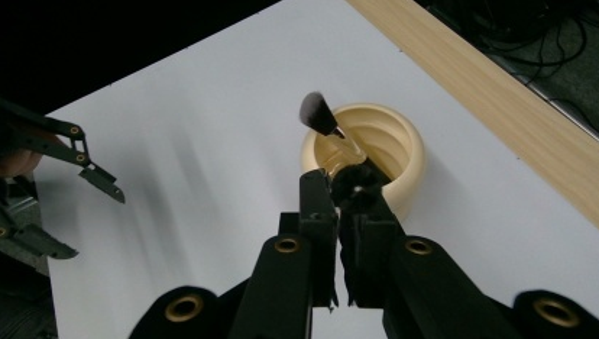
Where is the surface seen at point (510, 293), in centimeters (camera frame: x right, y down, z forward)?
(18.6, 10.9, 27.3)

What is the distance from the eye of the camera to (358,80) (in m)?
0.413

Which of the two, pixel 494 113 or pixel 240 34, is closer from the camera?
pixel 494 113

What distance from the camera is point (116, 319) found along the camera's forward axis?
31.8cm

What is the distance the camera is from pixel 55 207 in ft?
1.285

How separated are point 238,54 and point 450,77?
30.5cm

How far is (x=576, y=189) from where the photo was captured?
33.0 cm

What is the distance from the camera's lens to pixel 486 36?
4.397ft

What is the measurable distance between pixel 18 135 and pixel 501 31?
1605 mm

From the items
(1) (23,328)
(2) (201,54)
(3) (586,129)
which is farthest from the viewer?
(3) (586,129)

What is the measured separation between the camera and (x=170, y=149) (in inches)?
16.06

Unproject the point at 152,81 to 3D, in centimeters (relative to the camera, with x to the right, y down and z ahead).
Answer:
(-22.0, -13.1, 47.3)

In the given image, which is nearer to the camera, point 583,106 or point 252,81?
point 252,81

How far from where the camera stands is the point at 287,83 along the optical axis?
43.0cm

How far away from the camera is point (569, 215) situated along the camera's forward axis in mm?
297

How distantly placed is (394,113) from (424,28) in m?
0.285

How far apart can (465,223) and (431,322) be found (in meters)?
0.292
